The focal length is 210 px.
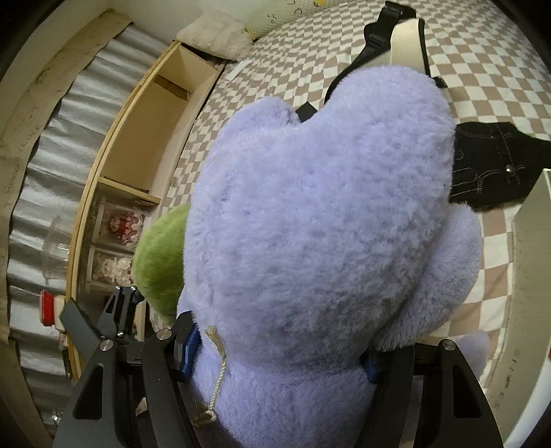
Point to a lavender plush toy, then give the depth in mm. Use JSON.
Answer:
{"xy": [317, 221], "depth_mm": 58}

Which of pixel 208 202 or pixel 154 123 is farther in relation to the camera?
pixel 154 123

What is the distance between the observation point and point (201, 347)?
0.272ft

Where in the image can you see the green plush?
[162, 262]

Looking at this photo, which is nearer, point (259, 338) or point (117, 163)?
point (259, 338)

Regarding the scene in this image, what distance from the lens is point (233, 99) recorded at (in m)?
0.596

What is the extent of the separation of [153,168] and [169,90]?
1.499 feet

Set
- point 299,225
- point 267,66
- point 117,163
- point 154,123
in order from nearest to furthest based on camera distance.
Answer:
point 299,225
point 267,66
point 117,163
point 154,123

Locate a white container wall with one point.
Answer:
[530,276]

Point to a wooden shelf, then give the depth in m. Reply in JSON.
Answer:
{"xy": [138, 145], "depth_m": 0.749}

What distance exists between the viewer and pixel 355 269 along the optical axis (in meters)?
0.057

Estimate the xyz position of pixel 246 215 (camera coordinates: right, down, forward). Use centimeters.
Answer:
(-1.0, -0.7, 6.5)

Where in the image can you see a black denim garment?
(496, 162)

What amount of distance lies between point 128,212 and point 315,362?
0.807m

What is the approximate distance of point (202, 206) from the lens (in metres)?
0.075

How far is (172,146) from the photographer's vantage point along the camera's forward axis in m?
0.768

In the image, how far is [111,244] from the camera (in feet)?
1.961

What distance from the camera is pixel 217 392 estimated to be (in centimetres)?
6.4

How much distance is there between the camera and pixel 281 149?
2.56 inches

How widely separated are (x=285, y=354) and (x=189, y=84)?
1.225 m

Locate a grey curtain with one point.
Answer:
[41,193]

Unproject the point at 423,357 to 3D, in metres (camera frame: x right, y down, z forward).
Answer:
(0.064, 0.053, 0.066)
